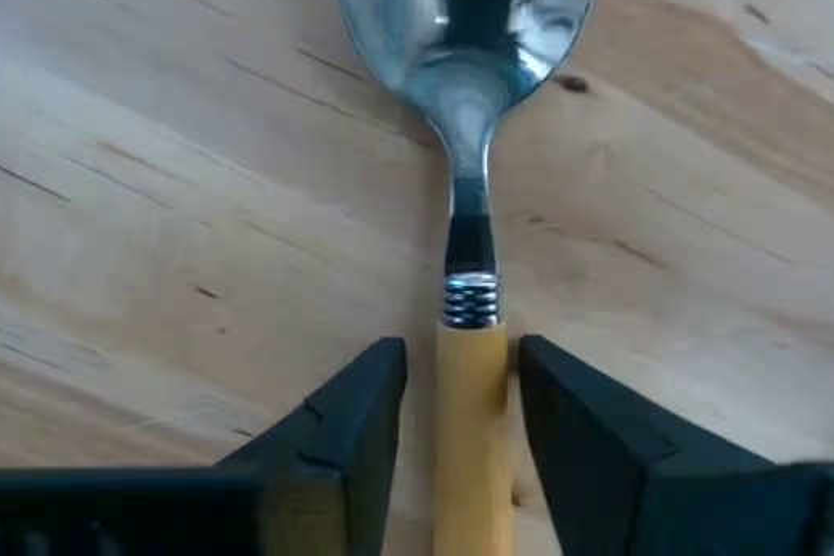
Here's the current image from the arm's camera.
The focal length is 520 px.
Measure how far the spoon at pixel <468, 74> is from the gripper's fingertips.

approx 5.6 centimetres

